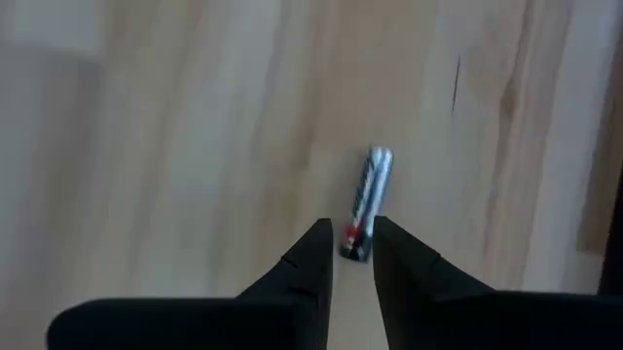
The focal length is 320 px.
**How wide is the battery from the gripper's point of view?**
12 mm

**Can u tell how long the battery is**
52 mm

